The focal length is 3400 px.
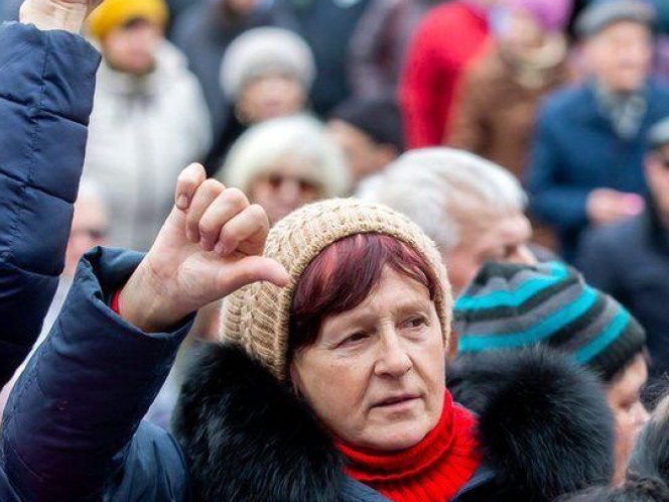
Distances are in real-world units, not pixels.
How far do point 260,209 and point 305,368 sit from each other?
3.07 feet

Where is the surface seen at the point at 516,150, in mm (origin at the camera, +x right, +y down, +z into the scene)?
(903, -498, 16891)

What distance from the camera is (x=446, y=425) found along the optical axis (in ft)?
19.6

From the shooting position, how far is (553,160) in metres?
15.7

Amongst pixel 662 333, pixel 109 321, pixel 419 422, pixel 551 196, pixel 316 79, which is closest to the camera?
pixel 109 321

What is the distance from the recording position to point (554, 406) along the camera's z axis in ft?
19.2

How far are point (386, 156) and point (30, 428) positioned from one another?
12108 millimetres

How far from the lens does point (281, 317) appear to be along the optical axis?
5742 mm

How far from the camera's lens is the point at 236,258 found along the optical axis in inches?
197

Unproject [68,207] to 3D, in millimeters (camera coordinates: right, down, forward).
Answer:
(-403, -66, 5160)

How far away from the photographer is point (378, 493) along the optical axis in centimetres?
562

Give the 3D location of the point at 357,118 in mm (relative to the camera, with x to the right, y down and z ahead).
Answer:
(115, -673, 17300)

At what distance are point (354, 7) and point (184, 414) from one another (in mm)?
16973

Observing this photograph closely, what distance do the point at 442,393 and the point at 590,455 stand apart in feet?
0.94

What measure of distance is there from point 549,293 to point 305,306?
1.63 meters

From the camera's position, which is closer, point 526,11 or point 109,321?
point 109,321

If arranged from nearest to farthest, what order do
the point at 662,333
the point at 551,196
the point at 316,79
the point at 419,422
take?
the point at 419,422 < the point at 662,333 < the point at 551,196 < the point at 316,79

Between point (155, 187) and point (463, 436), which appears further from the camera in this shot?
point (155, 187)

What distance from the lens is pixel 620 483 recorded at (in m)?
4.92

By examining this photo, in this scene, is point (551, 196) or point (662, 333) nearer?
point (662, 333)

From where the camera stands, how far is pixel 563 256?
15.5 m

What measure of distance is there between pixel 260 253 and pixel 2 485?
117 cm

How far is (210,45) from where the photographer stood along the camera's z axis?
1974cm
